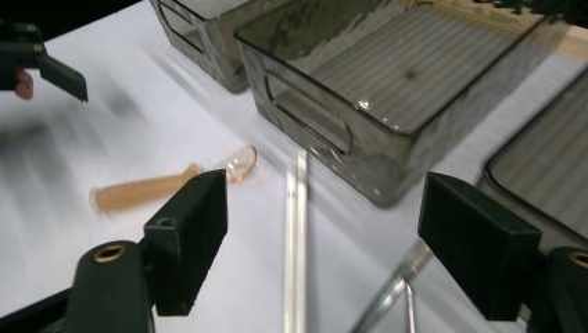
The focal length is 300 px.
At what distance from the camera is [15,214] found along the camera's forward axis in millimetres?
243

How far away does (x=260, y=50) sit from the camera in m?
0.202

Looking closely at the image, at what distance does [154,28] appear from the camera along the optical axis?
401 mm

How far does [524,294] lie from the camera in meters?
0.067

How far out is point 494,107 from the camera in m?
0.240

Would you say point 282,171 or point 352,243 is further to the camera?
point 282,171

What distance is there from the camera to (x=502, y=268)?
0.219 ft

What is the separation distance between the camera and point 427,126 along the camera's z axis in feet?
0.485

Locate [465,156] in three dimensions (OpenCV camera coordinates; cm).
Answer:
(12.7, -0.8, 22.1)

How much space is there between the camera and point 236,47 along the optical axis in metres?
0.262

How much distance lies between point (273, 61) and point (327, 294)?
14.8 centimetres

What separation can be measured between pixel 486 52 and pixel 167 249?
335mm

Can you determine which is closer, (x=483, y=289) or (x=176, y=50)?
(x=483, y=289)

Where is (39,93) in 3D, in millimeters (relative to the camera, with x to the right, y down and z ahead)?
(-291, -83, 343)

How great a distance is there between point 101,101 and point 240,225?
22.7 cm

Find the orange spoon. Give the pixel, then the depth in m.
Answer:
(167, 185), 0.228 m

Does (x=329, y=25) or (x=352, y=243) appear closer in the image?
(x=352, y=243)
